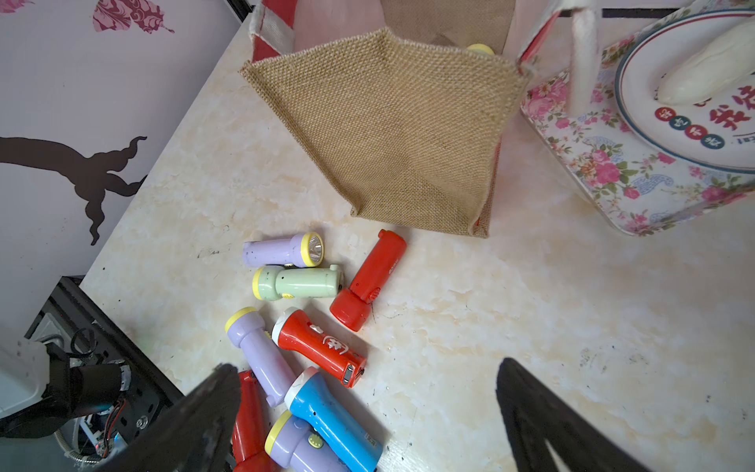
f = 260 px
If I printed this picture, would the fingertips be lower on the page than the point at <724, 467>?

nope

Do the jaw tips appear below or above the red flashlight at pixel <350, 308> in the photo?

below

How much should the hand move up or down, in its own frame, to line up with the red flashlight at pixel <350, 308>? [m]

down 0.134 m

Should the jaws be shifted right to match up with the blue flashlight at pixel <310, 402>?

nope

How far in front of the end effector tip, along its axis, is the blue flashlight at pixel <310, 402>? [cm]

about 12.0 cm

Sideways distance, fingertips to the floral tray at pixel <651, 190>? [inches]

right 12.3 in

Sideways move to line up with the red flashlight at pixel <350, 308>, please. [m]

left 0.023 m

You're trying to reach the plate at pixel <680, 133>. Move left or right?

right

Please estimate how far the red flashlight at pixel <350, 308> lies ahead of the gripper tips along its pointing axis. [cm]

about 17.9 cm

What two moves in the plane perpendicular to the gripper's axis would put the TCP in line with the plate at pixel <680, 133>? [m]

right 0.349 m and up 0.043 m

